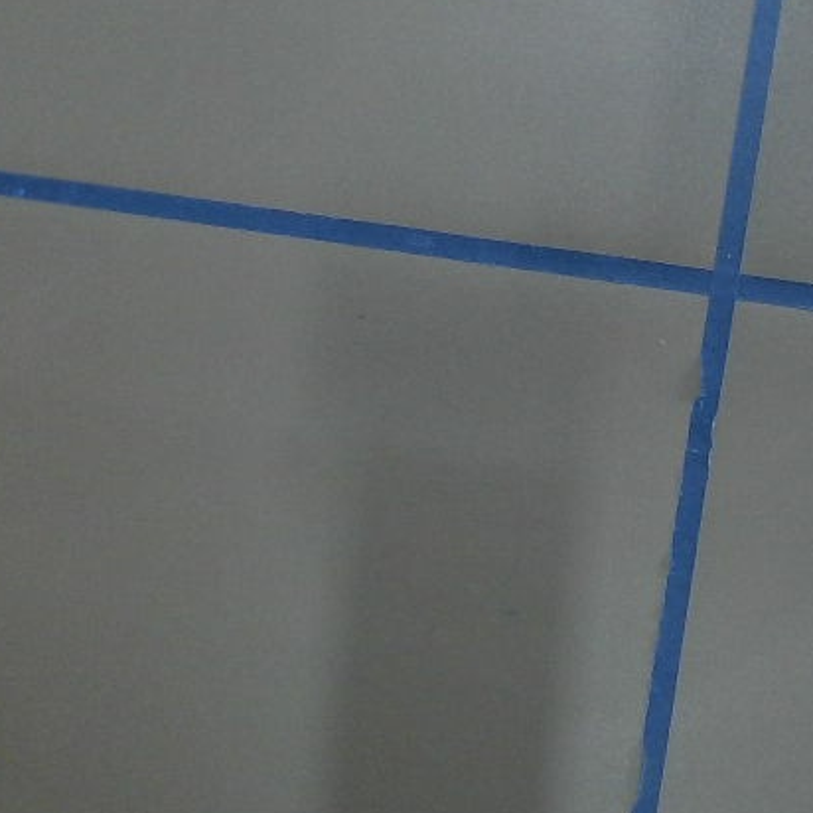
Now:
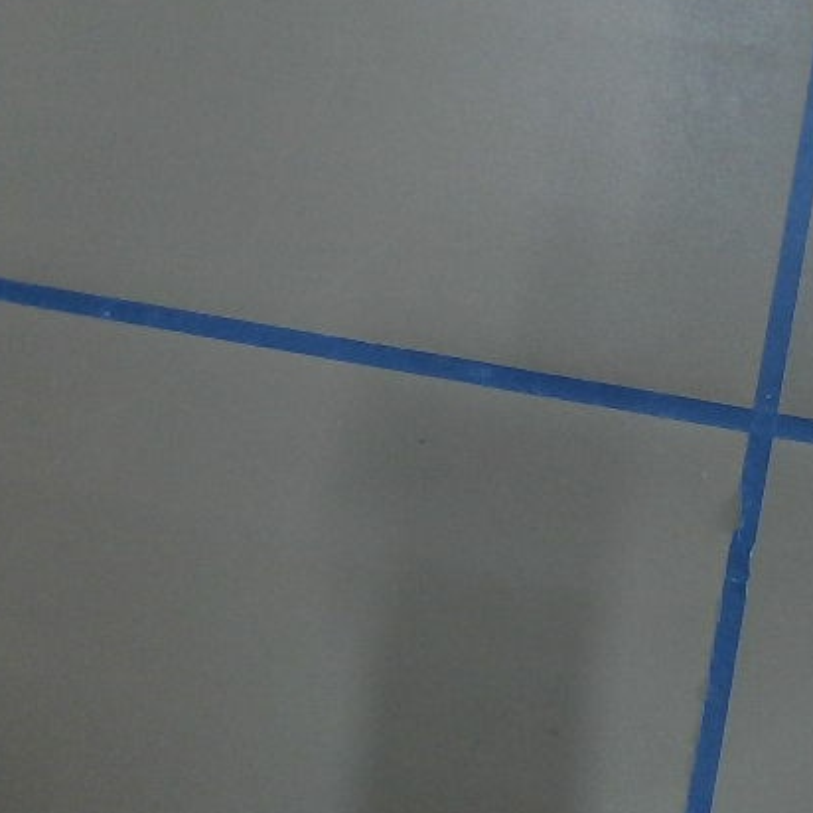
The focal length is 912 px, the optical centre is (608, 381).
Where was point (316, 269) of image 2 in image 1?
[240, 135]
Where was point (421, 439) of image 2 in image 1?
[361, 314]
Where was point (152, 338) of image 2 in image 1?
[71, 216]
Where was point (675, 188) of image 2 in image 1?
[625, 30]
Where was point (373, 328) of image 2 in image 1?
[305, 197]
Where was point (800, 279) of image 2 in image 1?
[763, 127]
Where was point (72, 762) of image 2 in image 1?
[21, 657]
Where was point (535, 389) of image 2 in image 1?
[480, 257]
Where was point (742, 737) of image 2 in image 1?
[708, 611]
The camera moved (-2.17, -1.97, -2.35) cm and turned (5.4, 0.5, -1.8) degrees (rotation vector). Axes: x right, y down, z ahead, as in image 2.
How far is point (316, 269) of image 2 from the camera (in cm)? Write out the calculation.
Same point in image 1: (240, 135)
Lens distortion: small
With the camera's turn undone = (240, 135) rotated by (-5.4, -0.5, 1.8) degrees = (245, 213)
Parallax in x = 245 − 316 = -71 px
Pixels from centre = 245 − 608 = -363 px
Depth = (focal length × move right − pixels from centre × move ahead) ÷ parallax = (912 × (-2.17) − (-363) × (-2.35)) ÷ (-71) = (-1979.04 − 853.05) ÷ (-71) = -2832.09 ÷ (-71) = 39.9 cm
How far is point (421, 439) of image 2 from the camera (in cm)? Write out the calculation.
Same point in image 1: (361, 314)
Lens distortion: small
With the camera's turn undone = (361, 314) rotated by (-5.4, -0.5, 1.8) degrees = (354, 392)
Parallax in x = 354 − 421 = -67 px
Pixels from centre = 354 − 608 = -254 px
Depth = (focal length × move right − pixels from centre × move ahead) ÷ parallax = (912 × (-2.17) − (-254) × (-2.35)) ÷ (-67) = (-1979.04 − 596.9) ÷ (-67) = -2575.94 ÷ (-67) = 38.4 cm
